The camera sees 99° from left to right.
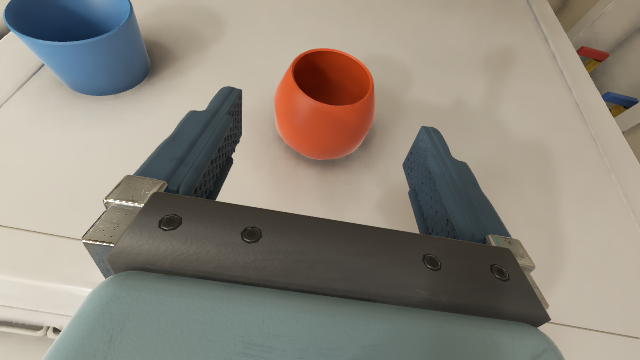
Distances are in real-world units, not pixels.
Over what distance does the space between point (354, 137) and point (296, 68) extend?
74mm

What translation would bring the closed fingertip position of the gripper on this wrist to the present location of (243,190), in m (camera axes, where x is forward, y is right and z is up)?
(0.065, -0.066, -0.036)

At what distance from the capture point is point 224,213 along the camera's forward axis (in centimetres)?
6.5

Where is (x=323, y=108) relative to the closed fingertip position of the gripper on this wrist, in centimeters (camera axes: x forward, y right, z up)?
(3.1, -0.3, 2.0)

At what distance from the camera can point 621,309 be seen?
220mm

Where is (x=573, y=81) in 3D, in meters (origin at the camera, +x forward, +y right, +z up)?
(0.378, 0.351, 0.136)

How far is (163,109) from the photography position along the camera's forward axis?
0.792 feet

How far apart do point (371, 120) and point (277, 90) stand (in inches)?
2.97

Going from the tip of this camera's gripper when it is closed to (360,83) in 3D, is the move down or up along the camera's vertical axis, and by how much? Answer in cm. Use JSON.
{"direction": "up", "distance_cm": 5.4}

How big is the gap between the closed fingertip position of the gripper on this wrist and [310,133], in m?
0.046

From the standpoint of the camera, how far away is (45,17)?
225 mm

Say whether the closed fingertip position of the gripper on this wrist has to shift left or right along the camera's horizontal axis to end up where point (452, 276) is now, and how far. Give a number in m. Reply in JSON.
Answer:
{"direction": "right", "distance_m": 0.026}

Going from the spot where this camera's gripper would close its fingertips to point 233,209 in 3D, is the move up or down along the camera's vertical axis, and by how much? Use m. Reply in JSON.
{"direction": "down", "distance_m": 0.035}

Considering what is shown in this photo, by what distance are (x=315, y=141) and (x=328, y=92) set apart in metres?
0.081

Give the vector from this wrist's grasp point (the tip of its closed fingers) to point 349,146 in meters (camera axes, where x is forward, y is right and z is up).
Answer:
(0.060, 0.018, -0.002)

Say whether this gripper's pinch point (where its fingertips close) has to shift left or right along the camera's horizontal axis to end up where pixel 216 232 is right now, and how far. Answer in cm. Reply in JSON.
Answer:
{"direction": "left", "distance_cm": 2.8}

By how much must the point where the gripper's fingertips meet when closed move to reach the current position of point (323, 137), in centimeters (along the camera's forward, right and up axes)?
(4.4, -0.3, 0.3)

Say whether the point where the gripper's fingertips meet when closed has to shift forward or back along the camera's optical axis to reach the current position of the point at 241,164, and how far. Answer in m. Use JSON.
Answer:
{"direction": "forward", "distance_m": 0.076}

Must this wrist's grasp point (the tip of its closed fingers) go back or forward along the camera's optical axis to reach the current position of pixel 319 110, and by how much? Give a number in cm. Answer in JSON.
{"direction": "forward", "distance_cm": 3.2}

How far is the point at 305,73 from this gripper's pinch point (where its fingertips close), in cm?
10.8
